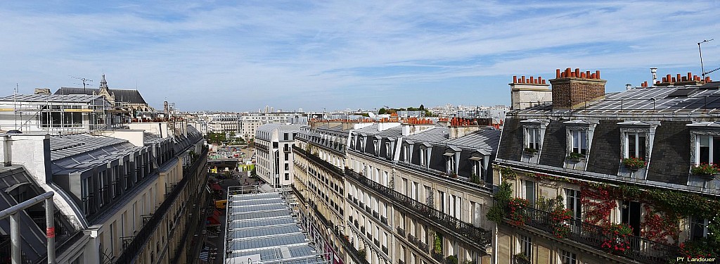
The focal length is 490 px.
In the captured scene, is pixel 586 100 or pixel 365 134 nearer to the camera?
pixel 586 100

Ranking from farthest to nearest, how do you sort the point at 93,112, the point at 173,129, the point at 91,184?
the point at 173,129
the point at 93,112
the point at 91,184

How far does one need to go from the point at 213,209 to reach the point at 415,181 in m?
39.2

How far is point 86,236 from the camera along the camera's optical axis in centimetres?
1234

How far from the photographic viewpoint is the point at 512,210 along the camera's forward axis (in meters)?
16.7

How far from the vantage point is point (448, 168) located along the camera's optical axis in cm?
2111

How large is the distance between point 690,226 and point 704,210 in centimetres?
76

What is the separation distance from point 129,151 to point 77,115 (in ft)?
34.7

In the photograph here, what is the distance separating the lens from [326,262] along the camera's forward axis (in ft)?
54.9

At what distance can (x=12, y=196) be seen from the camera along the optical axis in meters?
11.1

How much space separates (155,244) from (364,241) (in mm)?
14064

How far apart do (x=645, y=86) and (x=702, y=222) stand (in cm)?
983

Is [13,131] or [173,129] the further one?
[173,129]

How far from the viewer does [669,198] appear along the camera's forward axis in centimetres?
1211

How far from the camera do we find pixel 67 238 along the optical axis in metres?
11.4

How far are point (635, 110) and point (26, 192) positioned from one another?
1624 centimetres

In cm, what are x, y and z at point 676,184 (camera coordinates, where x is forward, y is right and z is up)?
(1204, 783, -131)

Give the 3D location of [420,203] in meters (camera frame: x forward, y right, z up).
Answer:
(22.91, 2.87, -3.38)

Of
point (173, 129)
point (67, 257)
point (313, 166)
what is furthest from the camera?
point (313, 166)

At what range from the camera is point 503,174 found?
1733 cm

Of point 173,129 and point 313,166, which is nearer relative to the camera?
point 173,129

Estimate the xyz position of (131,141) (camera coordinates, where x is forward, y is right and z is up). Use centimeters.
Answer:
(2505, -1176, -47)

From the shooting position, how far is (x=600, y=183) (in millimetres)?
13938
